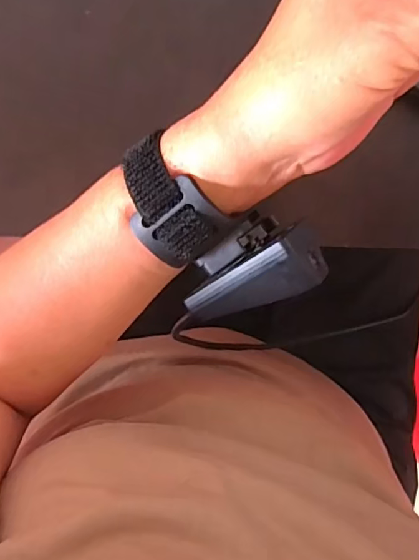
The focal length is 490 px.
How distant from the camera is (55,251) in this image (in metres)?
0.229

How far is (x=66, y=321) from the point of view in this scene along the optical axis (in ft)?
0.783

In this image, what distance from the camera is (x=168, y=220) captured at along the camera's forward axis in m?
0.207

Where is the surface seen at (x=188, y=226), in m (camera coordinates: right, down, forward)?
(-0.009, -0.022, 0.206)

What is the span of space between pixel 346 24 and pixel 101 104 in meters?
0.178

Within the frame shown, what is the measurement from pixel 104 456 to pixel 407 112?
256 millimetres

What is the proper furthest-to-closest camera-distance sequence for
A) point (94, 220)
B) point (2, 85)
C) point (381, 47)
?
point (2, 85)
point (94, 220)
point (381, 47)

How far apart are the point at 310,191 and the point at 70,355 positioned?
0.181 meters

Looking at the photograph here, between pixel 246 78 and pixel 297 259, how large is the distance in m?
0.081

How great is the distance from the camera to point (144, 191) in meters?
0.205

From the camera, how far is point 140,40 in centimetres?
29.9

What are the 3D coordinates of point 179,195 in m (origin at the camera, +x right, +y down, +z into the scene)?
(-0.012, -0.035, 0.202)

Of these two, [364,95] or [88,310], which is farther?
[88,310]

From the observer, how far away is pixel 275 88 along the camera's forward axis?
179mm

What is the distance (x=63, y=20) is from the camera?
0.297 meters

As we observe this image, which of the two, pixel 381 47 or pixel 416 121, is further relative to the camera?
pixel 416 121

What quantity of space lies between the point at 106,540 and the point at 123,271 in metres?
0.112

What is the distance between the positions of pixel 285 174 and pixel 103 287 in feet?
0.320

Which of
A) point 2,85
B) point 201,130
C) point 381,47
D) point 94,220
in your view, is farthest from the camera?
point 2,85

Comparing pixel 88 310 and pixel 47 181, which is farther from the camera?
pixel 47 181

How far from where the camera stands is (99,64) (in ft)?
0.988

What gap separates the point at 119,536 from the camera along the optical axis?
177mm

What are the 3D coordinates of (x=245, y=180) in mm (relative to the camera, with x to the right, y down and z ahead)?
(15, -41, 205)
